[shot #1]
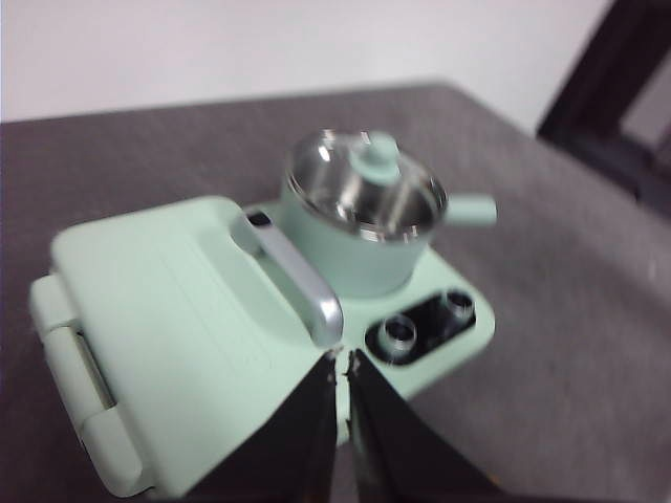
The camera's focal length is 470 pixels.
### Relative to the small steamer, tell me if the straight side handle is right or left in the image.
right

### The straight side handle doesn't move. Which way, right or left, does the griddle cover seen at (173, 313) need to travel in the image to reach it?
right

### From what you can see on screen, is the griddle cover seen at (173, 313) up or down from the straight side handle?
down

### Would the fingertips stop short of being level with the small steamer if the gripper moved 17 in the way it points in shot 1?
No.

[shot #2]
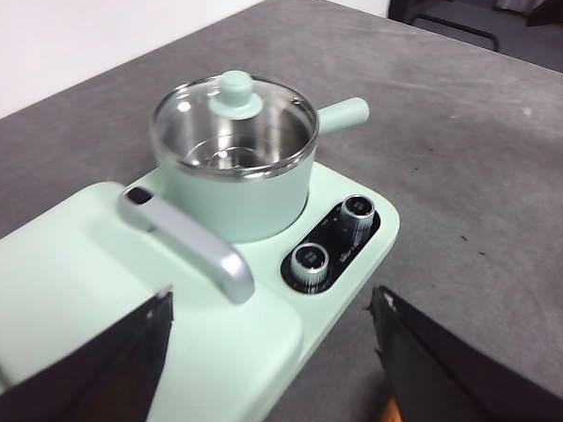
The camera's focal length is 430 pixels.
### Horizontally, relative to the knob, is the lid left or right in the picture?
left

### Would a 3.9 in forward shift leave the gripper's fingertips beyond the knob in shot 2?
No.

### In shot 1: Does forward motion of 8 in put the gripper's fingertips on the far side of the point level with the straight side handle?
No.

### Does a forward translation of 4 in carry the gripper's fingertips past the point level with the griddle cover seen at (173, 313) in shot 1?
No.

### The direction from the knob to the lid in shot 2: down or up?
up

